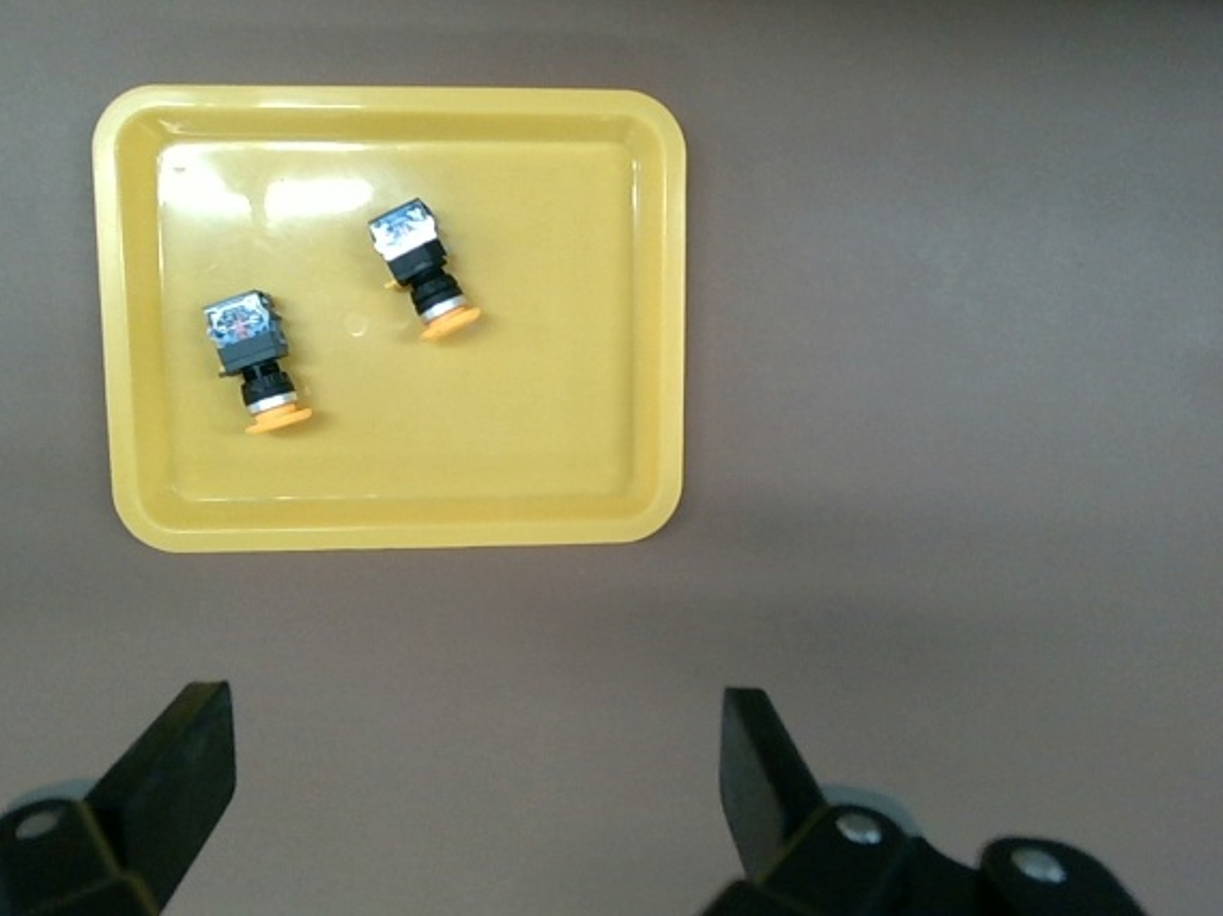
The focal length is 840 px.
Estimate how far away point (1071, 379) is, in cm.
53.7
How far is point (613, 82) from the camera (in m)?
0.50
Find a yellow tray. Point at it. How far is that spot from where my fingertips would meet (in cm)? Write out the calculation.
Where the fingertips would meet: at (486, 706), depth ≈ 16.4 cm
Yellow tray: at (555, 312), depth ≈ 51.1 cm
Ahead = object depth - fingertip depth = 51.1 - 16.4 = 34.7 cm
Right of the fingertips ≈ 2.0 cm
Down from the fingertips ≈ -11.5 cm
Total distance = √(ahead² + right² + down²) = √(34.7² + 2.0² + (-11.5)²) = 36.6 cm
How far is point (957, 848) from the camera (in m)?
0.56
